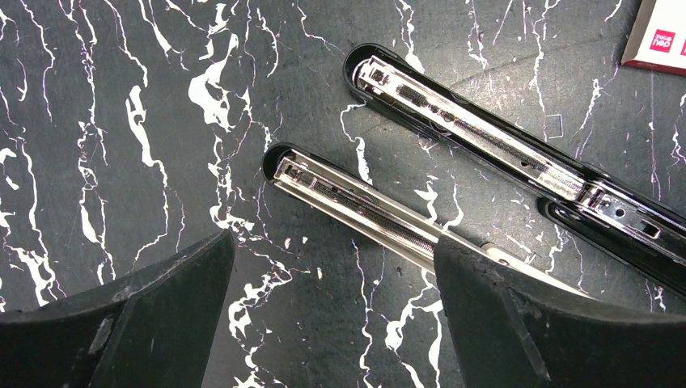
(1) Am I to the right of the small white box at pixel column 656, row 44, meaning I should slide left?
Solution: no
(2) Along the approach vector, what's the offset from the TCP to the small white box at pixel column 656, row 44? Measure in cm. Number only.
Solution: 8.9
